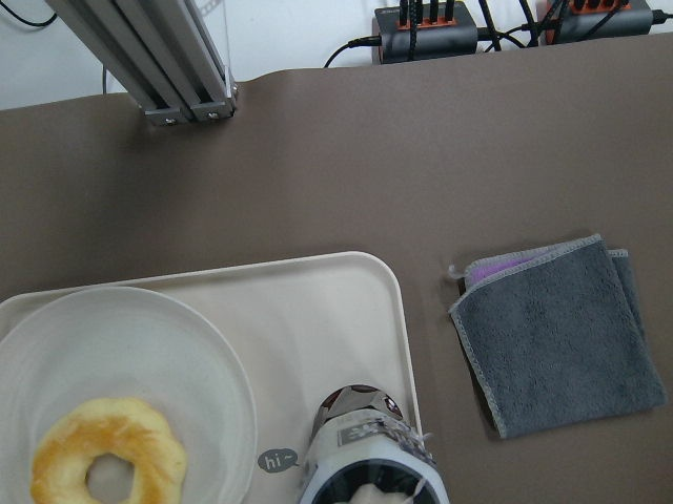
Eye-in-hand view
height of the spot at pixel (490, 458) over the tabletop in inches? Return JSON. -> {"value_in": 0.0}
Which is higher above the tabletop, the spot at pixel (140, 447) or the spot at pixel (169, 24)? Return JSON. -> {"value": "spot at pixel (169, 24)"}
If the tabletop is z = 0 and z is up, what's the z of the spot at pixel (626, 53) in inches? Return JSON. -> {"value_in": 0.0}
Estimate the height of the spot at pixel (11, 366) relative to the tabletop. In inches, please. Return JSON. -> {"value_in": 0.7}
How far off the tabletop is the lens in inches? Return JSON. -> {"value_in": 14.5}
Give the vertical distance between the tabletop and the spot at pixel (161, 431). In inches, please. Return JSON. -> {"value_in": 1.2}
